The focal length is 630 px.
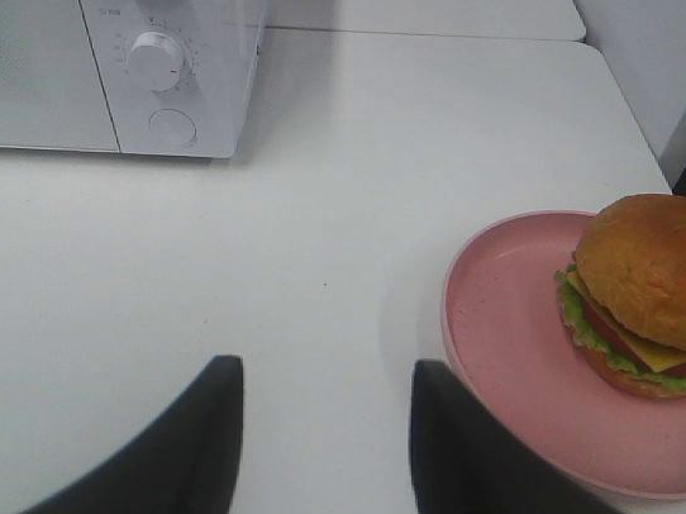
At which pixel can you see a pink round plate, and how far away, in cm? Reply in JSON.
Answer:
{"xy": [510, 338], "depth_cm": 41.3}

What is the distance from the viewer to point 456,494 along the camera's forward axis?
0.11 meters

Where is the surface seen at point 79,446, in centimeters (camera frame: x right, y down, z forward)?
(-15.4, 11.0, 37.4)

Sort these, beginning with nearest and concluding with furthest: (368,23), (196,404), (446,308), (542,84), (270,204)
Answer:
(196,404)
(446,308)
(270,204)
(542,84)
(368,23)

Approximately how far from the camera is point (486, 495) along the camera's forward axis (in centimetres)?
9.4

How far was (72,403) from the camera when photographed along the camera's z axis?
393 millimetres

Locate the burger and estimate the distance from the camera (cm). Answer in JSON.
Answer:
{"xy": [656, 291], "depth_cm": 32.9}

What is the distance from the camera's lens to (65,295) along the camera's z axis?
448 millimetres

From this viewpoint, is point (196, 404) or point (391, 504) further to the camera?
point (391, 504)

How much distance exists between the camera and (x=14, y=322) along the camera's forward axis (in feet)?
1.43

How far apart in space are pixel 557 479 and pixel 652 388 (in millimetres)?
321

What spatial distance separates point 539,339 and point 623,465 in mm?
87

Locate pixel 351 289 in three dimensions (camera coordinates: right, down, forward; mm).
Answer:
(6, 23, 448)

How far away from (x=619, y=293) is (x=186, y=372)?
26.1 centimetres

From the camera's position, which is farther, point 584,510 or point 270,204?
point 270,204

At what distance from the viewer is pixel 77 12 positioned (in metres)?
0.41

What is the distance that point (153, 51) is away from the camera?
42.5cm

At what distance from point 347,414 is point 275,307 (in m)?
0.10

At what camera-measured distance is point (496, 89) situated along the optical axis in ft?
1.98
